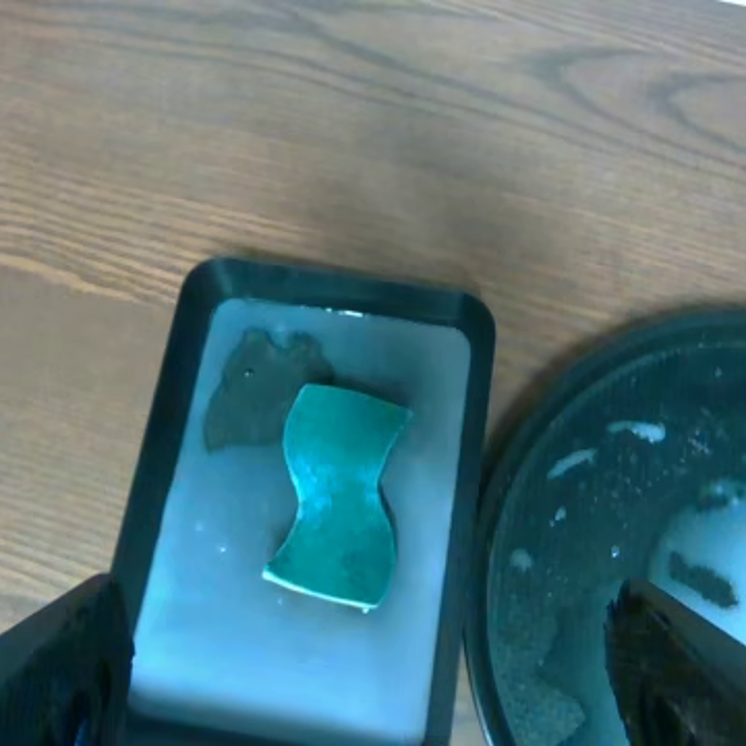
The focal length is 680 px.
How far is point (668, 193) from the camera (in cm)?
46.2
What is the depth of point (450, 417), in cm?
41.3
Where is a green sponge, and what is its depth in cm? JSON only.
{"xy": [334, 560], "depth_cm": 36.2}
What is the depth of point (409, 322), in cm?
43.1
